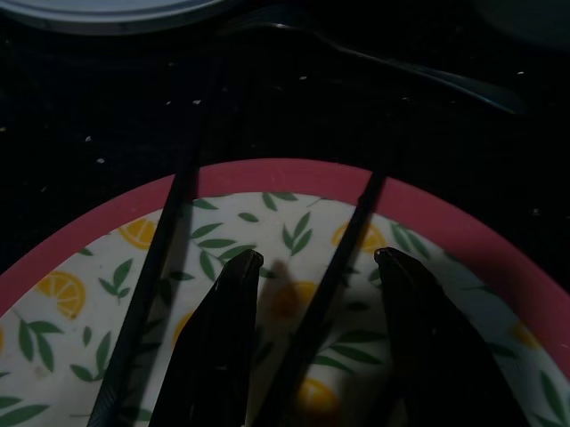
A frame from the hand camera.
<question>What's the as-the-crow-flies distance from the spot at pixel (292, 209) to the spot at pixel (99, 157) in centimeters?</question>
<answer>approx. 10.0cm</answer>
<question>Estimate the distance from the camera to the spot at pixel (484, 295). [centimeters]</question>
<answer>approx. 11.5cm</answer>
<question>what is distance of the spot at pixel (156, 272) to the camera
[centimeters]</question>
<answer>approx. 12.1cm</answer>
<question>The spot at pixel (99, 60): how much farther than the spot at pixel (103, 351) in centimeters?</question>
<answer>approx. 9.2cm</answer>
